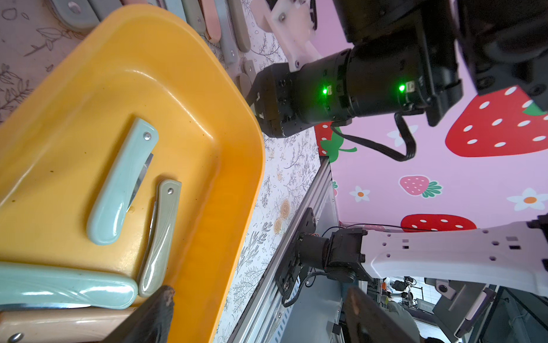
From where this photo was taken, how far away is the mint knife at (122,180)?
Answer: 15.2 cm
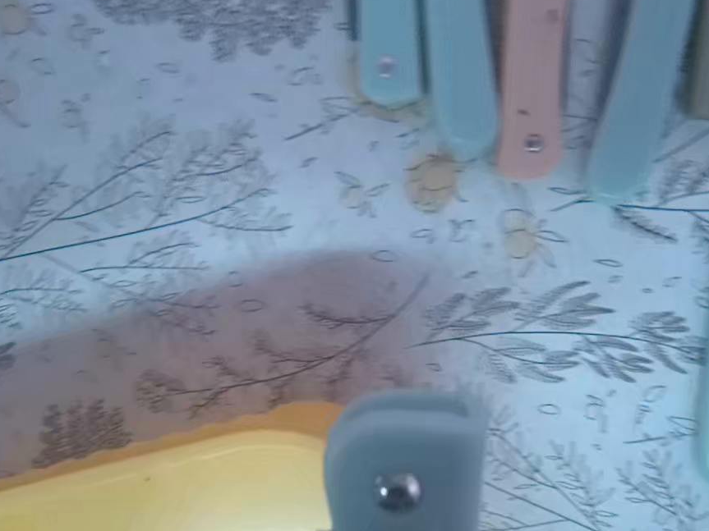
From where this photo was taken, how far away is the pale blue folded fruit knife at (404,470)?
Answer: 7.0 cm
